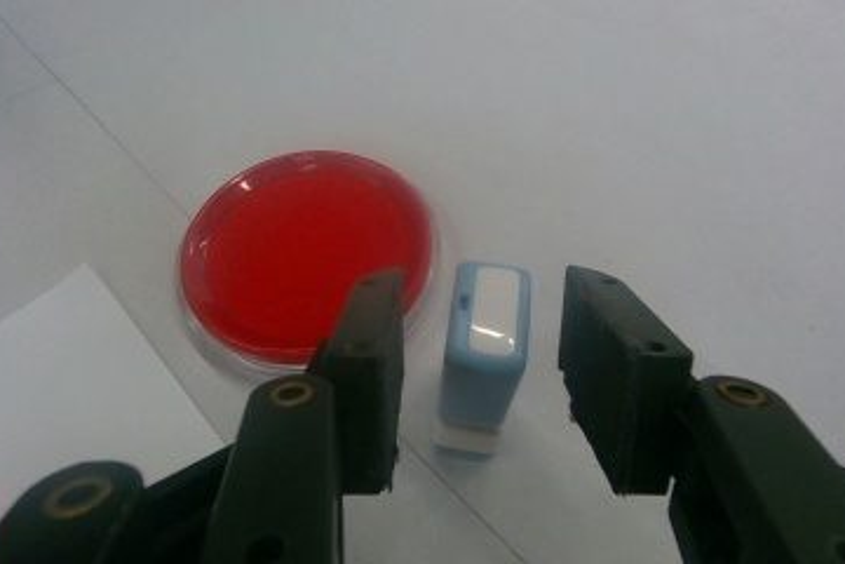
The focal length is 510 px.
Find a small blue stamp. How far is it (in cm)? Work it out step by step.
Pixel: (480, 353)
Endpoints: (444, 353), (525, 364)
Size in pixels = √((525 - 444)² + (364 - 353)²) = 82 px
Actual size ≈ 1.4 cm
Depth = focal length × actual size / size in pixels = 510 × 1.4 / 82 = 8.7 cm
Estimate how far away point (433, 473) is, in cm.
13.4
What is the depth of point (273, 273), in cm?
15.1
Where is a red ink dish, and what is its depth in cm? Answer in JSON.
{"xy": [306, 252], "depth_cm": 15.5}
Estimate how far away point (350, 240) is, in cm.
15.7
